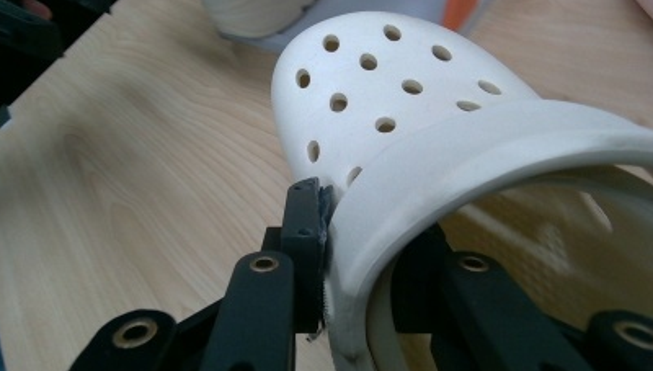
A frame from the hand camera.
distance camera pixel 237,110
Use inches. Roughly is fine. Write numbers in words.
Eleven inches
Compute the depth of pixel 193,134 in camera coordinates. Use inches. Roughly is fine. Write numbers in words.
Eleven inches
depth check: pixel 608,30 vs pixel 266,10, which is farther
Pixel 266,10
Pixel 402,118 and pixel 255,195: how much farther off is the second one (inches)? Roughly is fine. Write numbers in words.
Six inches
